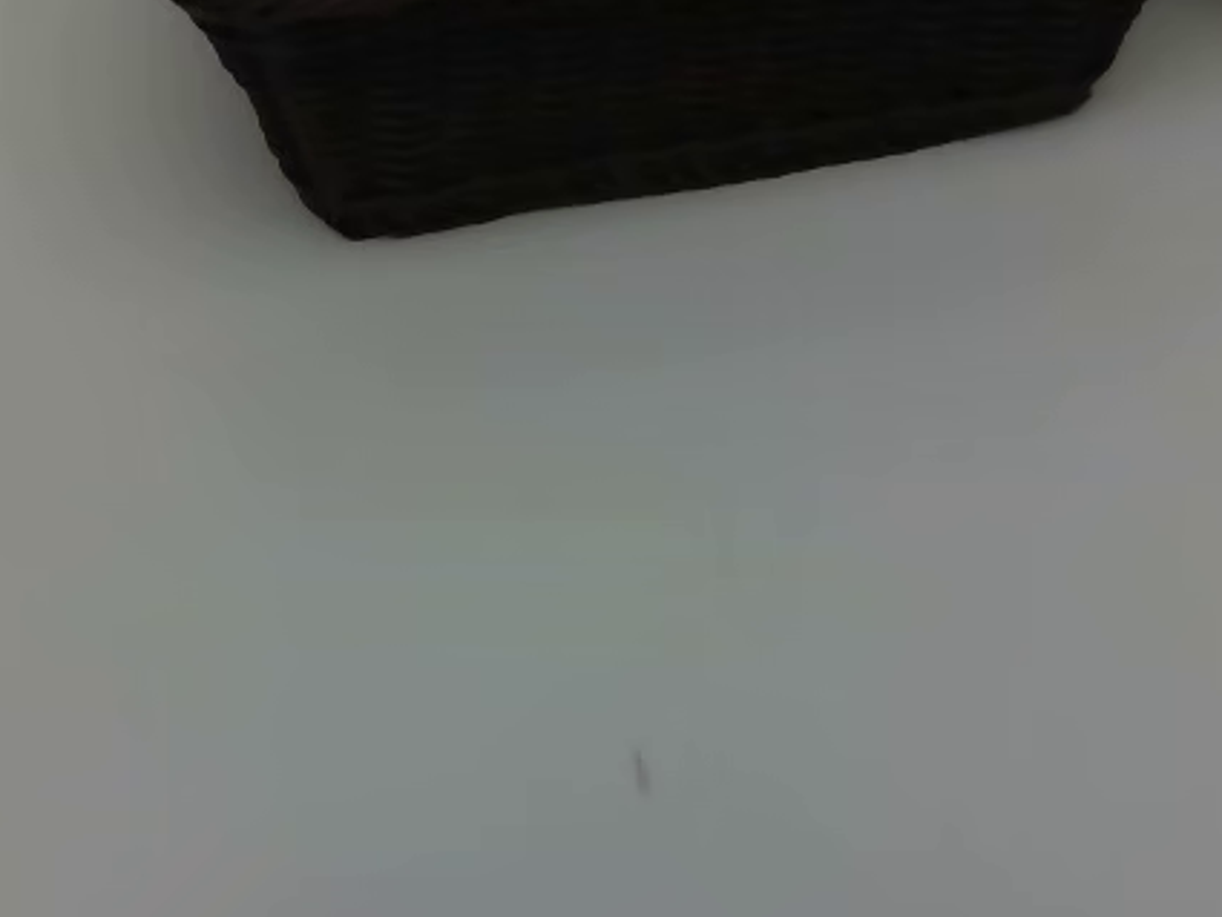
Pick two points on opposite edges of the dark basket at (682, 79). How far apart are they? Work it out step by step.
True size ≈ 24.8 cm
Edges: (237, 84), (1094, 84)
Size in the image = 1094 − 237 = 857 px
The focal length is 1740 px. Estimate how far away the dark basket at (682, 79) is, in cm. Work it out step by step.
Distance = focal length × true size / size in the image = 1740 × 24.8 / 857 = 50.4 cm
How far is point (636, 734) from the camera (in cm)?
40.9
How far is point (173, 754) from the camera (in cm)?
41.1
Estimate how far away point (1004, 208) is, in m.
0.507
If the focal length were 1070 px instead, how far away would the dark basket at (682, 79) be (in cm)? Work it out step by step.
Distance = focal length × true size / size in the image = 1070 × 24.8 / 857 = 31.0 cm
